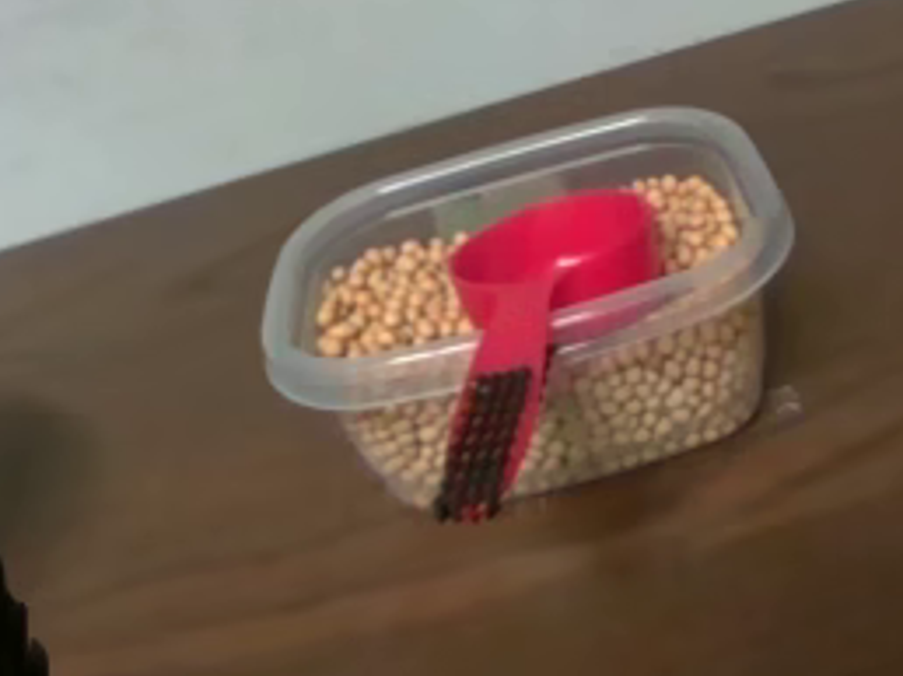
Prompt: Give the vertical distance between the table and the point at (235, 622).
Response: 0.000 meters.

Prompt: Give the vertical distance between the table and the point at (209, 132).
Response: 0.033 meters.

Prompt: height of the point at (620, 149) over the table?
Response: 0.064 meters.

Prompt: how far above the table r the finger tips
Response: 0.165 meters.

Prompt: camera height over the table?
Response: 0.243 meters.

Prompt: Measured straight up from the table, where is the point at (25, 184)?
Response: 0.034 meters.

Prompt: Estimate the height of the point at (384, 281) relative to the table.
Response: 0.058 meters.

